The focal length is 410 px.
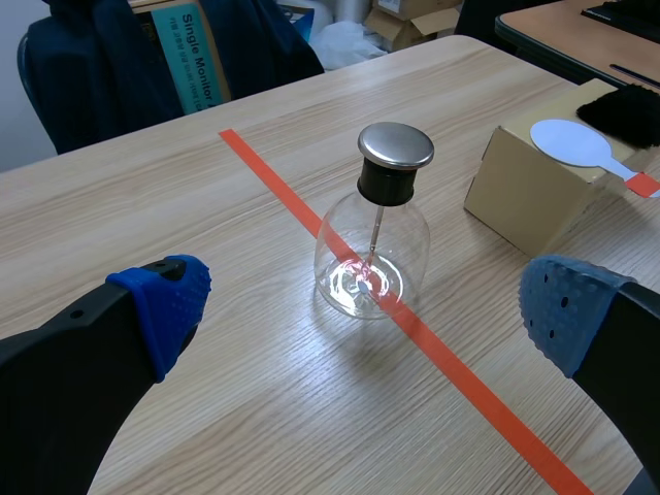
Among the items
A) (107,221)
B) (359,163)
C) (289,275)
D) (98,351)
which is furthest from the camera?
(359,163)

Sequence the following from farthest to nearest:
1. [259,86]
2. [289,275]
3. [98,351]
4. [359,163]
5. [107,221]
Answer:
[259,86]
[359,163]
[107,221]
[289,275]
[98,351]

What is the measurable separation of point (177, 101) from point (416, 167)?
0.467m

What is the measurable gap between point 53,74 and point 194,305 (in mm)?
580

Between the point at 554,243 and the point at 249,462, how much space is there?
0.355m

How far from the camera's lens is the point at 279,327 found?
344mm

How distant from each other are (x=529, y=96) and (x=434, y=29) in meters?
1.817

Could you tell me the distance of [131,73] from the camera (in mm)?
520

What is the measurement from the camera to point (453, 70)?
25.84 inches

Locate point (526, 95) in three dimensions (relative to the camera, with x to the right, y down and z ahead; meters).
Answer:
(0.295, -0.247, 0.616)

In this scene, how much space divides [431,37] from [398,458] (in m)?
2.392

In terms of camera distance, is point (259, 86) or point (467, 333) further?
point (259, 86)

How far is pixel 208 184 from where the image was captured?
456mm

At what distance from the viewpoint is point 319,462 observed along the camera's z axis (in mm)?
278

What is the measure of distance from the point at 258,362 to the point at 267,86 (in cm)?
48.0

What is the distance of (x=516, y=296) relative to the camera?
1.229 ft

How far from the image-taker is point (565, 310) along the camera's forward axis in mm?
88

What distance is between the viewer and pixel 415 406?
30.5 cm

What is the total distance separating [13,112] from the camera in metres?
1.161

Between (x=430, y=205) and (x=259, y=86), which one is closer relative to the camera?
(x=430, y=205)

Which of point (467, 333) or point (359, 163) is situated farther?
point (359, 163)

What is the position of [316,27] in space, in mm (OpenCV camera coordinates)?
(-100, -1314, 2308)

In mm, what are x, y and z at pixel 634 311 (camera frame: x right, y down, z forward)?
(55, 10, 73)
